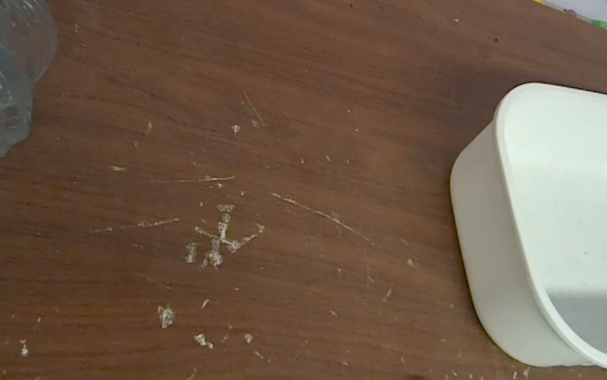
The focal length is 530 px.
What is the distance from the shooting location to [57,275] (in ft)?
0.82

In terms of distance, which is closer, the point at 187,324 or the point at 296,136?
the point at 187,324

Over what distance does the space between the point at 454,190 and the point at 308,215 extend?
104 millimetres

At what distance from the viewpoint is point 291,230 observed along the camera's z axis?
1.020ft

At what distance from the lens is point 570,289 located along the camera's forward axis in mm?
367

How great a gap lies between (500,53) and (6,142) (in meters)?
0.38

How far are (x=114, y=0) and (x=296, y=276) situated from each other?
195 millimetres

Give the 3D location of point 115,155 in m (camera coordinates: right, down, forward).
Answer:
(-0.104, -0.017, 0.286)

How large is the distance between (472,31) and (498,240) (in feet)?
0.68

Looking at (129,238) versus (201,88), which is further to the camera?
(201,88)

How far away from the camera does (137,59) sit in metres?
0.32

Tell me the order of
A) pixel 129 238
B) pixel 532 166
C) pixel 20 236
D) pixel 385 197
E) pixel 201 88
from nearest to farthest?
pixel 20 236 < pixel 129 238 < pixel 201 88 < pixel 385 197 < pixel 532 166

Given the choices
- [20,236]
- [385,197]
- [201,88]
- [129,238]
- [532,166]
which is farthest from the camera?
[532,166]

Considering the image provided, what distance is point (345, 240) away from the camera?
0.32 meters

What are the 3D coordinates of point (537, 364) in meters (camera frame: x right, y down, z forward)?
(0.139, 0.099, 0.324)

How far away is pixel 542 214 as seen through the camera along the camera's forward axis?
385mm

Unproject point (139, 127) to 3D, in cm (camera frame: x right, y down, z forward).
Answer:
(-9.5, -3.3, 29.9)

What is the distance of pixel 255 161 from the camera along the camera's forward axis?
0.32 m

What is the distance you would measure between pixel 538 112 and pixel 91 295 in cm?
29.2

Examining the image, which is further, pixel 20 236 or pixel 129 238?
pixel 129 238

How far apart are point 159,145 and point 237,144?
0.05 metres

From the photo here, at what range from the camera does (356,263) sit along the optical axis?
319 mm

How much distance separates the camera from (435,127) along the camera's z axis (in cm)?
39.0
